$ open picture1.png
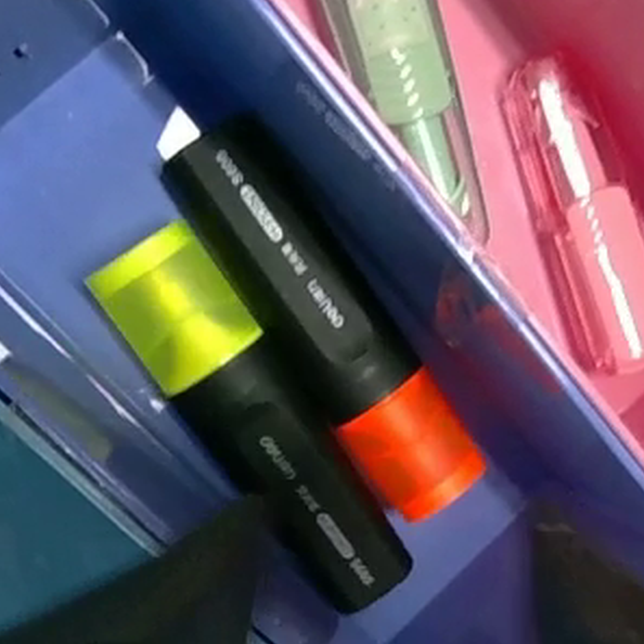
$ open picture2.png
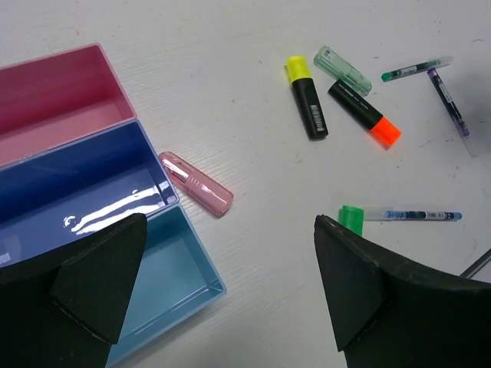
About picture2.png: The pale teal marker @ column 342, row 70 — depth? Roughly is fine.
Estimated at 39 centimeters.
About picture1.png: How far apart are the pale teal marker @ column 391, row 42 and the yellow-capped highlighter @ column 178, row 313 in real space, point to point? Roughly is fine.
My estimate is 8 centimeters.
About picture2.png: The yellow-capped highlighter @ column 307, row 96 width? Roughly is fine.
Around 3 centimeters, I'd say.
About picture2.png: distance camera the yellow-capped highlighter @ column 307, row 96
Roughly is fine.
Roughly 36 centimeters from the viewpoint.
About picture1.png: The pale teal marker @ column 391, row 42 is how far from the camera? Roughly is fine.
Somewhere near 20 centimeters.
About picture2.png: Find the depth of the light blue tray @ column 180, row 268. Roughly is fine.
28 centimeters or so.
